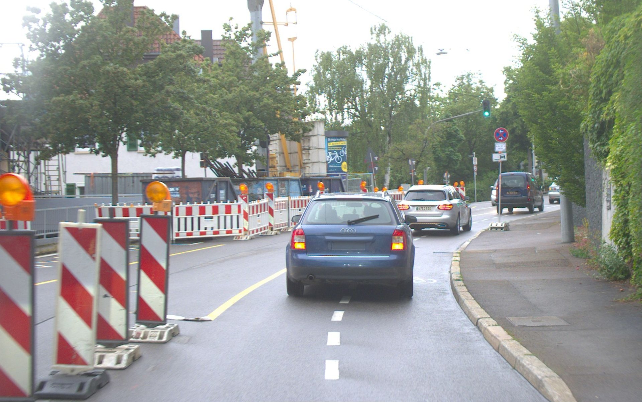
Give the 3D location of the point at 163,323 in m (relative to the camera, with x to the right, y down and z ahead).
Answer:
(-1.51, 1.22, 11.17)

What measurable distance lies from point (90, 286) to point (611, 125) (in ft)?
36.4

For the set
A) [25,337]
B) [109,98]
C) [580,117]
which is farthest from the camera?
[109,98]

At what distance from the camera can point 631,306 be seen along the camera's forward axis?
13271 millimetres

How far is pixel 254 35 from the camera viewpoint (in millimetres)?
45661

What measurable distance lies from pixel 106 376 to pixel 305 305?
6505 millimetres

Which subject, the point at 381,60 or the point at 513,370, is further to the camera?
the point at 381,60

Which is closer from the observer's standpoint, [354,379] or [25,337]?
[25,337]

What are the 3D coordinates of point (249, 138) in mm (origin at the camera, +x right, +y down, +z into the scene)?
(-2683, -2243, 44595)

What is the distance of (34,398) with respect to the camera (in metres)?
6.99

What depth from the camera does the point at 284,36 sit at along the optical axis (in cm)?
4989

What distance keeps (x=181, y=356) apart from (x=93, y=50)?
24.8 metres

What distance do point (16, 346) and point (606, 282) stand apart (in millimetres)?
10663

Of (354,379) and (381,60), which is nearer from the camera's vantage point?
(354,379)

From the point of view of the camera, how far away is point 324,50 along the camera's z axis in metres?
78.0

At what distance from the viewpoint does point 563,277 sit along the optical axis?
17723 mm

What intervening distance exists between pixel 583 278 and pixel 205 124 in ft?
72.7

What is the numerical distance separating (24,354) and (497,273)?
12.7 m

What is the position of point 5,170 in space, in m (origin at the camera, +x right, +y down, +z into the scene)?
(-12.04, -1.01, 44.04)

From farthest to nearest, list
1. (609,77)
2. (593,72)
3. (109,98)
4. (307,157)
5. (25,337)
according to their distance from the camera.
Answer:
(307,157) → (109,98) → (593,72) → (609,77) → (25,337)

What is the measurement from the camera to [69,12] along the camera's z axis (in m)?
33.1

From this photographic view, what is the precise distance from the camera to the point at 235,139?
3932 cm

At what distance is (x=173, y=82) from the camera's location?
33.0 m
